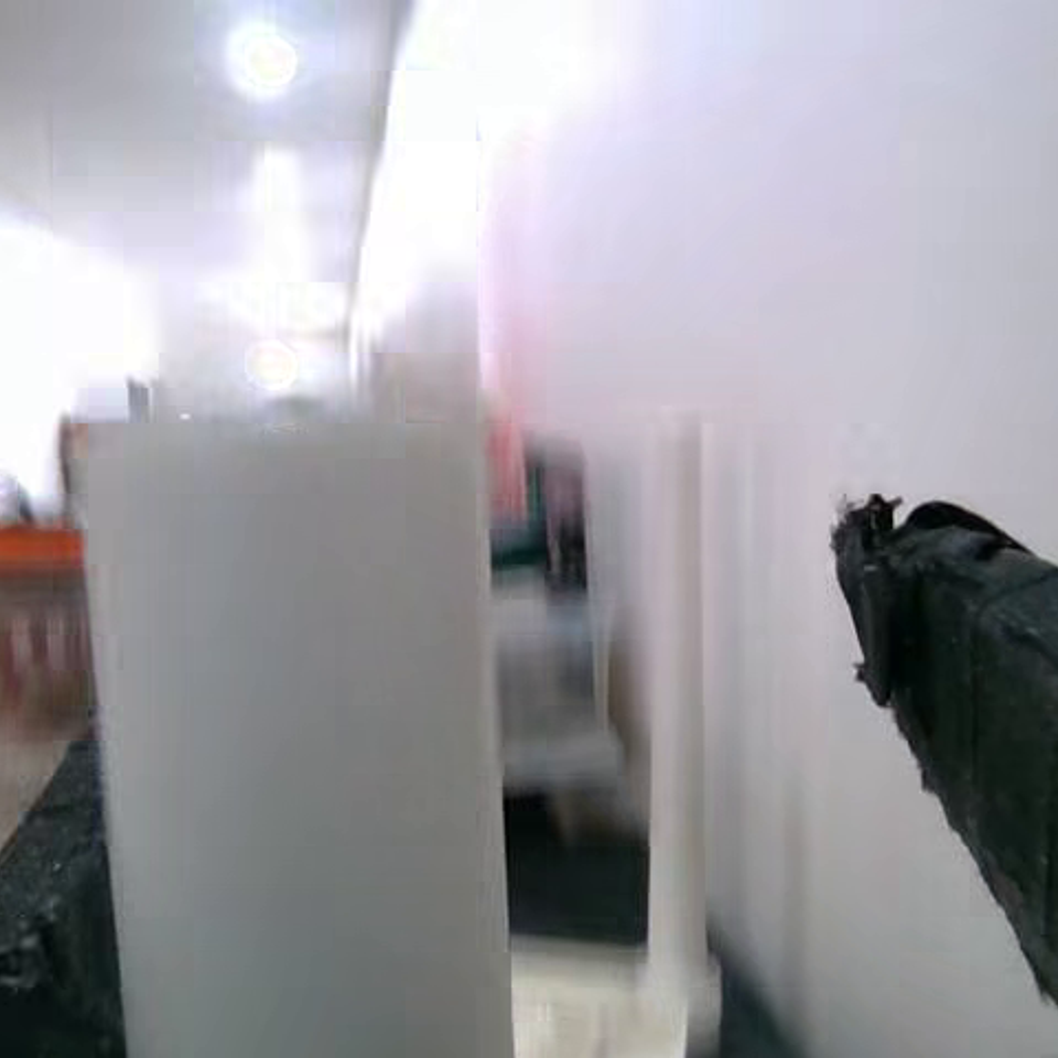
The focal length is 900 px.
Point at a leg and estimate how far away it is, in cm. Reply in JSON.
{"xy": [303, 730], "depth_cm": 6.1}
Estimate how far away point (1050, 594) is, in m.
0.075
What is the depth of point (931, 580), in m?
0.081
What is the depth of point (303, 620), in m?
0.060
